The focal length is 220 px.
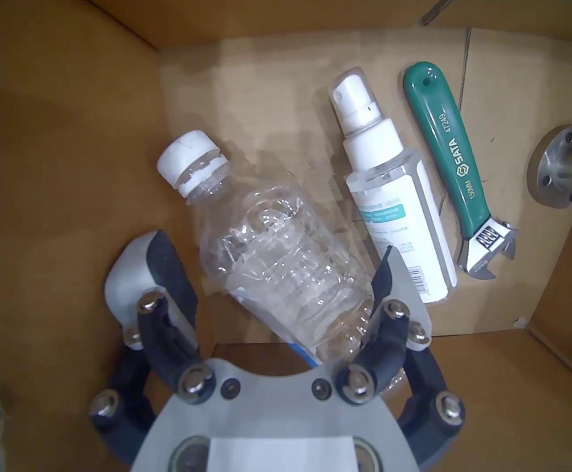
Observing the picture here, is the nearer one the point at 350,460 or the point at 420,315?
the point at 350,460

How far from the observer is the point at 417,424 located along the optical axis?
0.197 feet

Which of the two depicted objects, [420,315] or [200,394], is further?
[420,315]

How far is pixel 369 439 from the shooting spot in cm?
4.9

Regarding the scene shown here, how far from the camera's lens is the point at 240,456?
45 millimetres

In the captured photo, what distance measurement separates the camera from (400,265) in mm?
101

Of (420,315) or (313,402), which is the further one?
(420,315)

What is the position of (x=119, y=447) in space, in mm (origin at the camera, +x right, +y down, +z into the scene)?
(-47, 61, 55)

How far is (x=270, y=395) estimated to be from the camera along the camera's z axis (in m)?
0.055

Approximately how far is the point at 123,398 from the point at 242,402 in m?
0.045

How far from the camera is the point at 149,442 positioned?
0.158 ft

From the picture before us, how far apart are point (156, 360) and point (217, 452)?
3.3 centimetres

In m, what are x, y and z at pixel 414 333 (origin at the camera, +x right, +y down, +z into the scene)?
(0.050, 0.035, 0.077)

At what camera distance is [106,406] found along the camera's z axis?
0.207 ft

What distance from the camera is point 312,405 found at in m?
0.054

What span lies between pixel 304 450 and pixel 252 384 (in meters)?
0.019

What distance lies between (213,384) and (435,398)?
6.9cm
